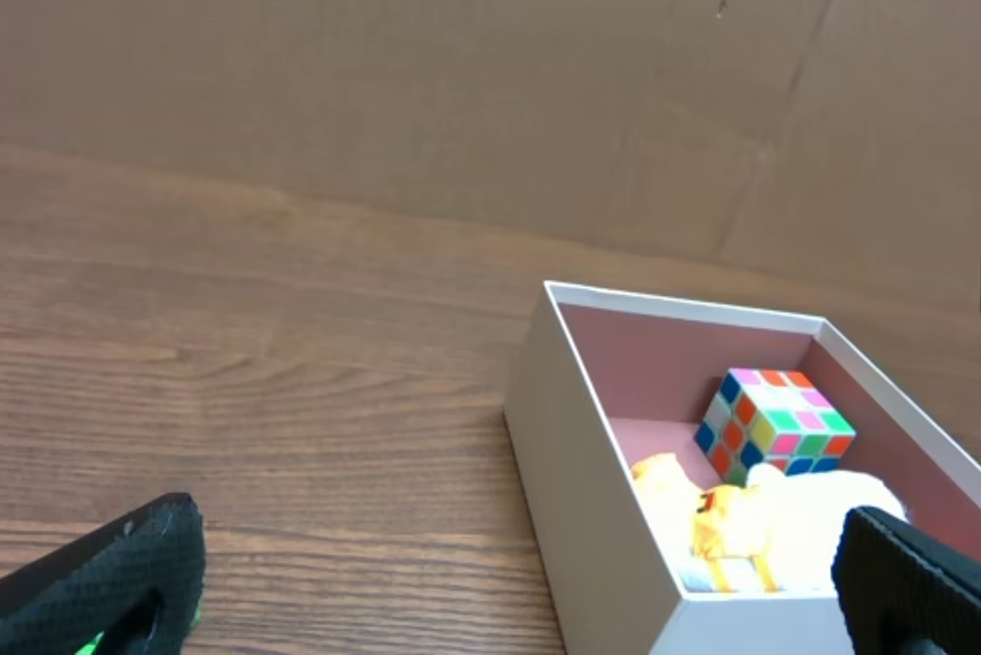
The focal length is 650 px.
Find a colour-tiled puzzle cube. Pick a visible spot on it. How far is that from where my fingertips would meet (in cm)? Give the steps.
Where the fingertips would meet: at (518, 526), depth ≈ 9.5 cm
Colour-tiled puzzle cube: at (771, 421), depth ≈ 34.5 cm
Forward = object depth - fingertip depth = 34.5 - 9.5 = 25.0 cm
Right of the fingertips ≈ 13.2 cm
Down from the fingertips ≈ 3.3 cm
Distance = sqrt(forward^2 + right^2 + down^2) = sqrt(25.0^2 + 13.2^2 + 3.3^2) = 28.5 cm
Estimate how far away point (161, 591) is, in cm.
8.4
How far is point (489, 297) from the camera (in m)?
0.505
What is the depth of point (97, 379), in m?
0.328
